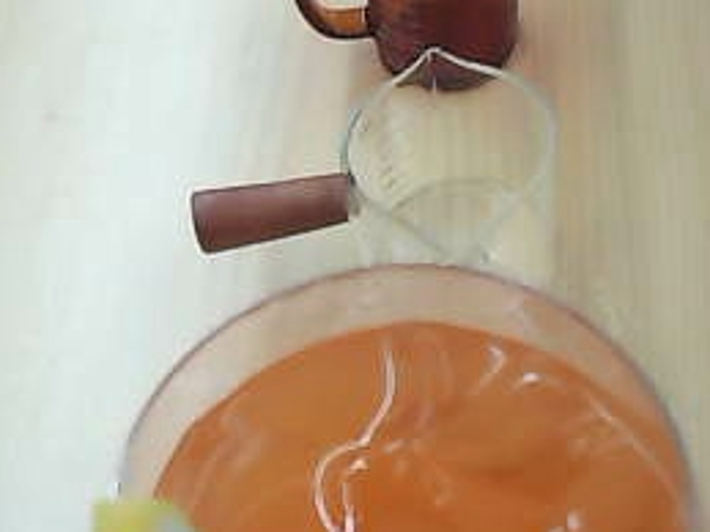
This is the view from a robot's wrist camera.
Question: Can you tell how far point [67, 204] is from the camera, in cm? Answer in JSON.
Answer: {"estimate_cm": 43.0}

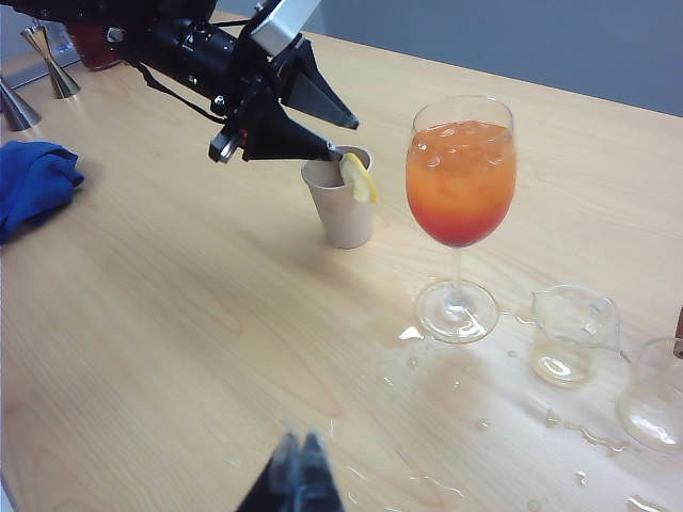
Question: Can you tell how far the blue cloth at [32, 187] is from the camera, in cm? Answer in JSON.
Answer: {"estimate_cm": 63.4}

